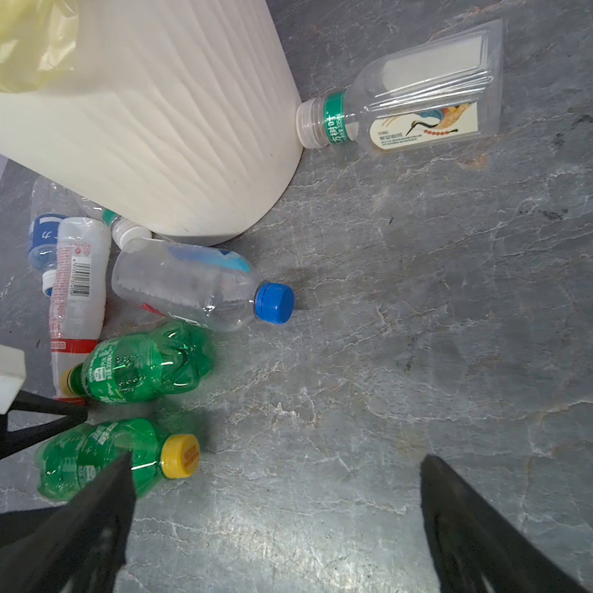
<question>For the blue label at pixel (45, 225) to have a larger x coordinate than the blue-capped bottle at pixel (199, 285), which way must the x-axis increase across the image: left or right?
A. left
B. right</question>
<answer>A.</answer>
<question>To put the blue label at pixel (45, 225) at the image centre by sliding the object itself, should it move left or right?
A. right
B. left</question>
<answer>A.</answer>
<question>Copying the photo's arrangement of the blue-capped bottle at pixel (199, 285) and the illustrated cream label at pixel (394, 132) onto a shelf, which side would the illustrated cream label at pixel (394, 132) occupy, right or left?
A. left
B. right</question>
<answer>B.</answer>
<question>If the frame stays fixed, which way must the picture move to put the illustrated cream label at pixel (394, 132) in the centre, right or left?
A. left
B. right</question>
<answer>A.</answer>
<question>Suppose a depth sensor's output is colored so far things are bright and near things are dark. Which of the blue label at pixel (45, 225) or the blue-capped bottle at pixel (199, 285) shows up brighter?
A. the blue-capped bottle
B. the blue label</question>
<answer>B.</answer>
